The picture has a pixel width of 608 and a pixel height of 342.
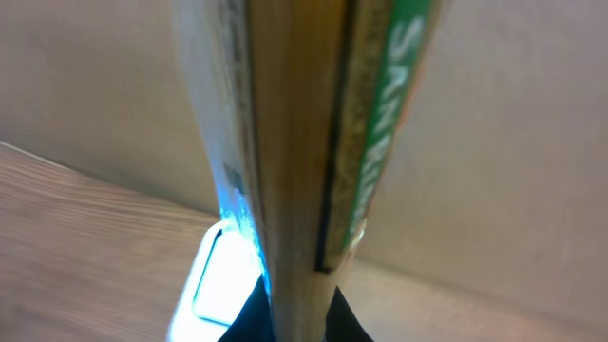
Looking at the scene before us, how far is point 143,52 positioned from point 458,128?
28.3 centimetres

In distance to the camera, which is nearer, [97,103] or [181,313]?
[181,313]

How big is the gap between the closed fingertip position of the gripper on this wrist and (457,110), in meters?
0.202

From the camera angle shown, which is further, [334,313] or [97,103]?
[97,103]

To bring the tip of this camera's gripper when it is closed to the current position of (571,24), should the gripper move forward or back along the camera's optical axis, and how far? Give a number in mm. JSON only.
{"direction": "forward", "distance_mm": 84}

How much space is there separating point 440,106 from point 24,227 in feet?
1.575

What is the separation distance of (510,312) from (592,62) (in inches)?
11.71

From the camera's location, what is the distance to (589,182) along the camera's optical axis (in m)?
0.248

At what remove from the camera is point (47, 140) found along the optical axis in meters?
0.428

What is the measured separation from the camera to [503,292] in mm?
374

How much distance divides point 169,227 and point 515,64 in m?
0.392

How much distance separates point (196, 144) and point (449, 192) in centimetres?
27.0

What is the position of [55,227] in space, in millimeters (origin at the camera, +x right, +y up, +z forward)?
(-303, -71, 376)

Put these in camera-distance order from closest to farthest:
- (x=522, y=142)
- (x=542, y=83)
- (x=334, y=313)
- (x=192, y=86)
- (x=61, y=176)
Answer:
1. (x=334, y=313)
2. (x=542, y=83)
3. (x=522, y=142)
4. (x=192, y=86)
5. (x=61, y=176)

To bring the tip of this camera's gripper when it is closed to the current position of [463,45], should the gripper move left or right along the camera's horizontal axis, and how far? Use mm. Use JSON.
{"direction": "right", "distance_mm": 108}

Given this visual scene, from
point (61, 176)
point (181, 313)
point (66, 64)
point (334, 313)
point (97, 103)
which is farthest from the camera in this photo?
point (61, 176)

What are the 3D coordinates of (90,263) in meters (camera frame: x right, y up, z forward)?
(-0.241, -0.108, 0.349)

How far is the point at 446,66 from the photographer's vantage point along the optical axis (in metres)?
0.215

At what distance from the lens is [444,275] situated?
38.1 centimetres

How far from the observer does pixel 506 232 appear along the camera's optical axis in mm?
308

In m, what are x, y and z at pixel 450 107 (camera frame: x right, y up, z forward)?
(0.115, 0.047, 0.235)

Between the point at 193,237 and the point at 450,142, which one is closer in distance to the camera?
the point at 450,142

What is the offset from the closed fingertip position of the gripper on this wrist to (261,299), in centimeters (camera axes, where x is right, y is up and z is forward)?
(-0.9, 0.5, -2.5)

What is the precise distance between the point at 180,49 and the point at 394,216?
267 millimetres

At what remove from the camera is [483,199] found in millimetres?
287

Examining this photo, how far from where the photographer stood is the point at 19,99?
386 mm

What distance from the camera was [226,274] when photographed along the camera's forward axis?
0.280 meters
